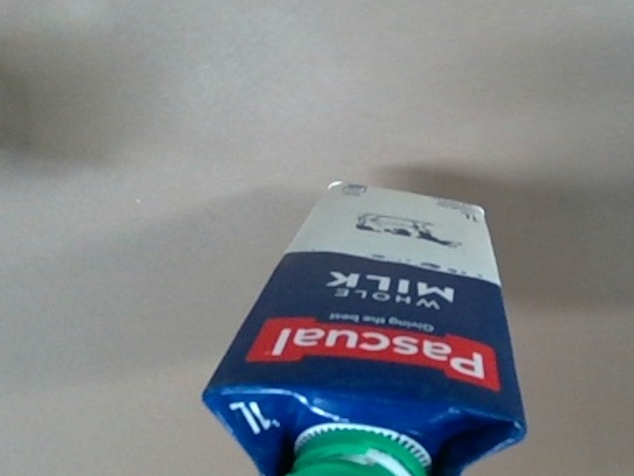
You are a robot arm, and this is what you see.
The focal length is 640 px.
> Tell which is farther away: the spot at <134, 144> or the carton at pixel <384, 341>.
the spot at <134, 144>
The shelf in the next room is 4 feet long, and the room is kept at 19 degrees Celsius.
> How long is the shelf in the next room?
4 feet
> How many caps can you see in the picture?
Just one
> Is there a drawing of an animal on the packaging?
Yes, there is a drawing of a cow on it.
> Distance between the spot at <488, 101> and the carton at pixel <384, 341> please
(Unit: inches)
10.5 inches
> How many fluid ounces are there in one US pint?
There are 16 US fluid ounces in one US pint.
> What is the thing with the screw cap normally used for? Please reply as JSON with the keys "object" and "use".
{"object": "carton", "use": "storing and pouring a drink"}
